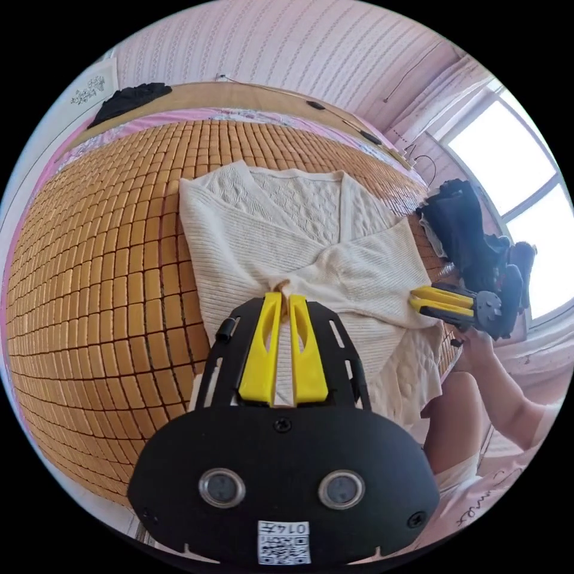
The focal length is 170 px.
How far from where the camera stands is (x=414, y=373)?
299 mm

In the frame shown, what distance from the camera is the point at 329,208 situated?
14.97 inches

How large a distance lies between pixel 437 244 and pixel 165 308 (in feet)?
3.099

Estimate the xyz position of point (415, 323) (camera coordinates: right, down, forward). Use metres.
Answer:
(0.317, 0.075, 0.349)

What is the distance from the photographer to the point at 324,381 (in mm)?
66

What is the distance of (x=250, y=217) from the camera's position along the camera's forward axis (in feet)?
0.949

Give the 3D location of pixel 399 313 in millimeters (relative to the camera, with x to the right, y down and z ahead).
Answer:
(256, 45, 339)

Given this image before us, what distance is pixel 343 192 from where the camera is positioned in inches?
16.52

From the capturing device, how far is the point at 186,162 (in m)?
0.288

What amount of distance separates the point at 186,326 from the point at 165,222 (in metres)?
0.189

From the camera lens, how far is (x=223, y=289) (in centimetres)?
23.5

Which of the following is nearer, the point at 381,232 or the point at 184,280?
the point at 184,280

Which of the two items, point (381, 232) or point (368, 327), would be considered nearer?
point (368, 327)

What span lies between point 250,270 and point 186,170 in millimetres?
301

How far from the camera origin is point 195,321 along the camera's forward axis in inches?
8.36

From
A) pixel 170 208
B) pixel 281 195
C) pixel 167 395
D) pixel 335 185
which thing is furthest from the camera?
pixel 335 185

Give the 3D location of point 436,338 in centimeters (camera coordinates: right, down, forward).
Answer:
(43.5, 13.4, 37.4)

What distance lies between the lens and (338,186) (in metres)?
0.428

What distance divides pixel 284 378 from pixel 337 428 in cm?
18.6

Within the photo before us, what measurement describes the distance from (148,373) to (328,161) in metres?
0.724

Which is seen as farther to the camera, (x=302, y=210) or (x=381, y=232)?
(x=381, y=232)

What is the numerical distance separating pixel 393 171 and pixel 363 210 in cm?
75.5

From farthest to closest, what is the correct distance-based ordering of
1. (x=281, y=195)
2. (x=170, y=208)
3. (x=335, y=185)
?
1. (x=335, y=185)
2. (x=281, y=195)
3. (x=170, y=208)
